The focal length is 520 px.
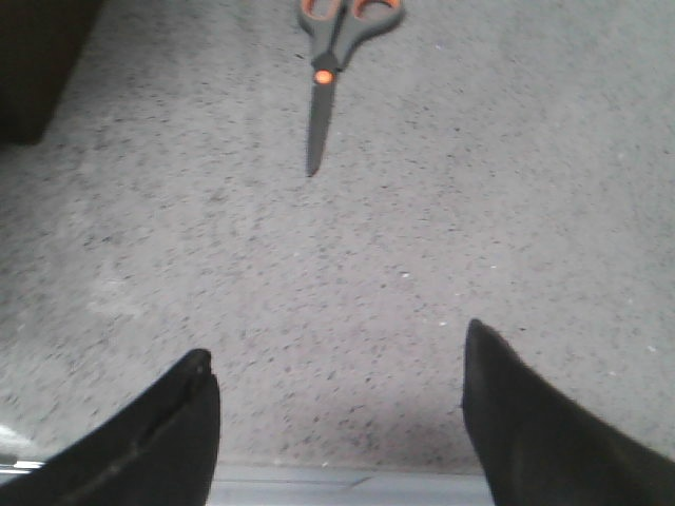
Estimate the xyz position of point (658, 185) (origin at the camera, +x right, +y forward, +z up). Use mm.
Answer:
(217, 350, 37)

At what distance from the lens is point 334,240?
1.006 ft

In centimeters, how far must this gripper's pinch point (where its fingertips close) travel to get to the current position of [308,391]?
15.4

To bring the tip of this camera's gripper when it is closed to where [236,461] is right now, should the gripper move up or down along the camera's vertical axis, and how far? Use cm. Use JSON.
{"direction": "down", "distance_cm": 7.2}

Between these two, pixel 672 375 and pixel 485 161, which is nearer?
pixel 672 375

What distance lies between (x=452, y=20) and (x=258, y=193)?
0.224 metres

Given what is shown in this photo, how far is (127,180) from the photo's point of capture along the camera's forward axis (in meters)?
0.313

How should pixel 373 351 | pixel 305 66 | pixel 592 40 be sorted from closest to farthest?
pixel 373 351
pixel 305 66
pixel 592 40

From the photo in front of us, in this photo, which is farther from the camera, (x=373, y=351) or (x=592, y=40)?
(x=592, y=40)

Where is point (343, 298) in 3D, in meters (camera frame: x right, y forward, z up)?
(0.005, 0.289, -0.032)

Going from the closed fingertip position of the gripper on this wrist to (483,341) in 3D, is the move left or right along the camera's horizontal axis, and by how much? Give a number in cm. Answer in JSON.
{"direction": "right", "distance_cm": 3.0}

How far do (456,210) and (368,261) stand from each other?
69 mm

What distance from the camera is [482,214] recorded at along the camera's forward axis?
0.325 meters

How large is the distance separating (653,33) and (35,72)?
1.511ft

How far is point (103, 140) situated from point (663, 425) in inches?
14.03

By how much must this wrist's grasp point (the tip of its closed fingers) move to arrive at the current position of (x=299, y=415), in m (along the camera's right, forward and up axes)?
(-0.020, 0.141, -0.055)

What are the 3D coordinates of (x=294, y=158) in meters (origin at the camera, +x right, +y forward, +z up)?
(-0.025, 0.333, 0.053)

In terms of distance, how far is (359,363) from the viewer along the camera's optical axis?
273 mm

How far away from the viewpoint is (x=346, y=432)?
256 millimetres

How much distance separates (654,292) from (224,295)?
0.823 ft

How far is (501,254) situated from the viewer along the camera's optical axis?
31.3 cm

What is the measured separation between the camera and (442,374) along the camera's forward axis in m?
0.274

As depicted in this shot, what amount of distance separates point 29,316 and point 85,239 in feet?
0.161

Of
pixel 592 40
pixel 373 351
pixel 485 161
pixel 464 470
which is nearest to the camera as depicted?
pixel 464 470

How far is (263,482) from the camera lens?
245 mm

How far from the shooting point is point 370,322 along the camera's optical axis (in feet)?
0.933
